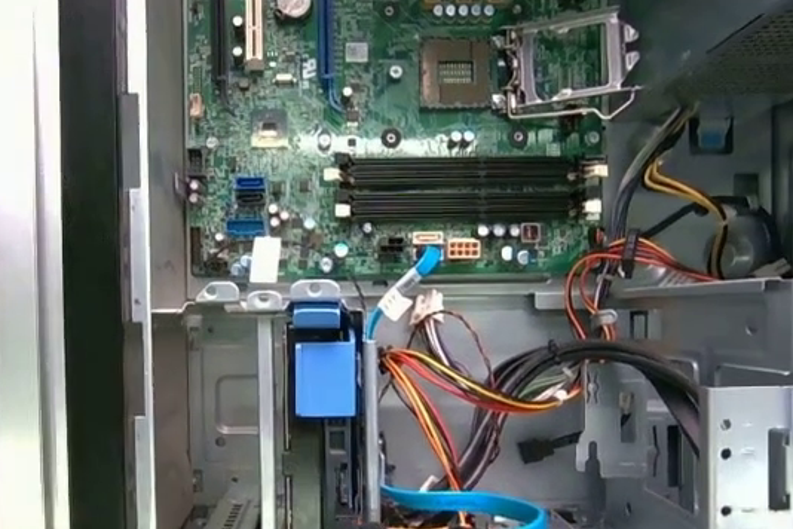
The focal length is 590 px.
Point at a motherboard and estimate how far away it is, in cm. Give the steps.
Location: (371, 125)
Edges: (189, 119), (602, 119)
Span in the image = 602 - 189 = 413 px
True span ≈ 24.3 cm
Distance = focal length × true span / span in the image = 590 × 24.3 / 413 = 34.7 cm
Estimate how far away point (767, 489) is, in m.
0.202
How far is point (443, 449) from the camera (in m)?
0.288
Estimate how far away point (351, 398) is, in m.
0.207
